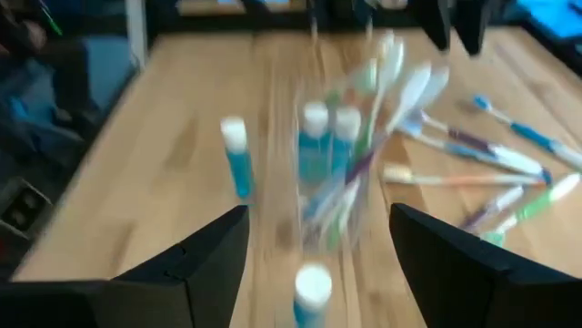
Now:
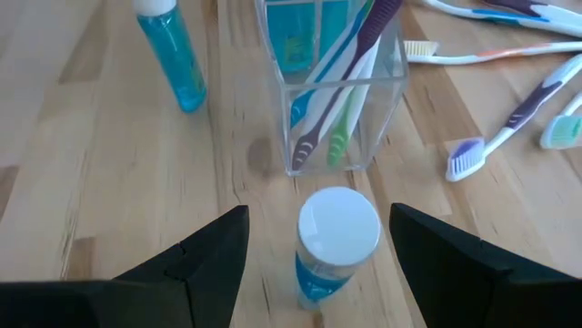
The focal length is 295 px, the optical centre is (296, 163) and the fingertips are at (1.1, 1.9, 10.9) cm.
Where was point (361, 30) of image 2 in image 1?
[348, 172]
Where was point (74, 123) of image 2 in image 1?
[169, 196]
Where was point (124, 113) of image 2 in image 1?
[201, 193]
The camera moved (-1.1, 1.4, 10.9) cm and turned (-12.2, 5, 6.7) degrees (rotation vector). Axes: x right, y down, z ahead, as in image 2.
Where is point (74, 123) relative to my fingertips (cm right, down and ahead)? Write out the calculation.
Match in image 1: (169, 196)
Lens distortion: small
Corrected for the turn = (169, 196) rotated by (12.2, -5, -6.7) degrees = (139, 150)
Parallax in x = 139 - 74 = 65 px
Pixels from centre = 139 - 296 = -157 px
Depth = (focal length * move right - pixels from centre * move ahead) / parallax = (295 * (-1.1) - (-157) * 10.9) / 65 = (-324.5 - (-1711.3)) / 65 = 1386.8 / 65 = 21.3 cm
Right of the camera ≈ -16.3 cm
Down from the camera ≈ -3.0 cm
From the fingertips = (right, down, depth) - fingertips = (-16.3, -3.0, 21.3) - (1.1, 1.9, 10.9) = (-17.4, -4.9, 10.4) cm
If I closed now, would that point be between the fingertips? no
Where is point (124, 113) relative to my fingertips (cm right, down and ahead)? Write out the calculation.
Match in image 1: (201, 193)
Lens distortion: small
Corrected for the turn = (201, 193) rotated by (12.2, -5, -6.7) degrees = (173, 143)
Parallax in x = 173 - 124 = 49 px
Pixels from centre = 173 - 296 = -123 px
Depth = (focal length * move right - pixels from centre * move ahead) / parallax = (295 * (-1.1) - (-123) * 10.9) / 49 = (-324.5 - (-1340.7)) / 49 = 1016.2 / 49 = 20.7 cm
Right of the camera ≈ -12.2 cm
Down from the camera ≈ -3.6 cm
From the fingertips = (right, down, depth) - fingertips = (-12.2, -3.6, 20.7) - (1.1, 1.9, 10.9) = (-13.3, -5.5, 9.8) cm
If I closed now, would that point be between the fingertips? no
